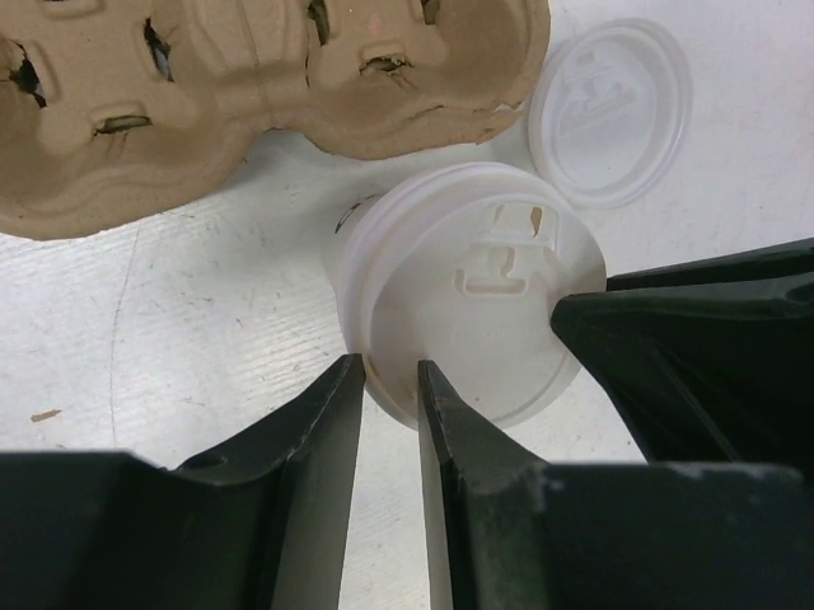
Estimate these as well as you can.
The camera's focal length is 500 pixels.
Query: Is the lid at <612, 102> within a radius of 20 inches around the gripper fingertips?
Result: Yep.
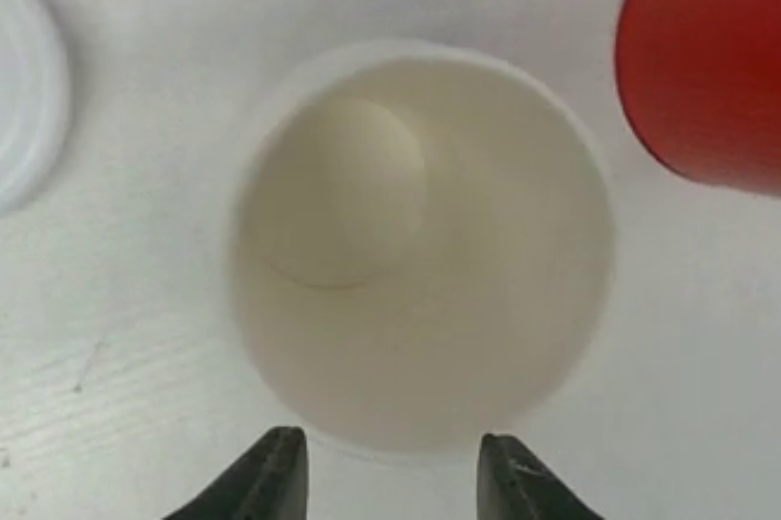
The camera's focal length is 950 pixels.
Query: Is the red cup at <777, 41> within a radius of 11 inches around the gripper fingertips?
Result: Yep.
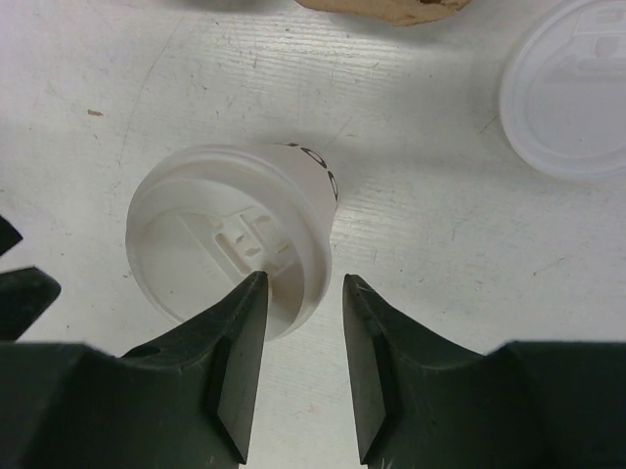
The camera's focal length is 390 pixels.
Query: Is the lid at <563, 83> within a radius of 5 inches around the gripper fingertips?
Result: Nope.
